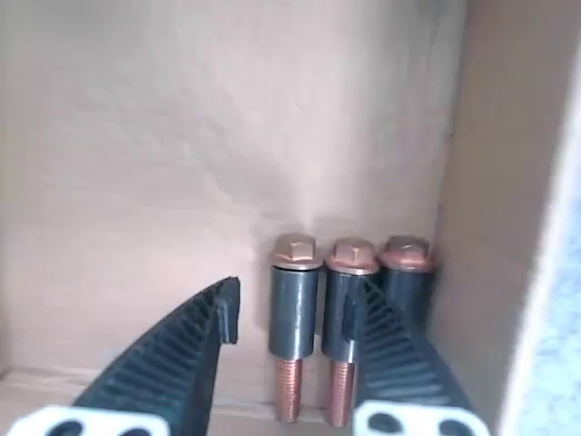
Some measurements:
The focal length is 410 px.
1. is the spot at pixel column 54, row 376 more distant from the lens than the spot at pixel column 432, row 365
Reply YES or NO.
YES
2. Need depth of the spot at pixel column 221, row 81 from the camera.
~15.9 cm
3. Not the pixel distance, the real one: how far is the spot at pixel column 123, row 116 from the spot at pixel column 54, row 376?
~11.9 cm
4. What's the camera's distance to the spot at pixel column 166, row 104?
~16.3 cm
5. Distance from the spot at pixel column 166, row 104 to the spot at pixel column 488, row 270?
~13.0 cm
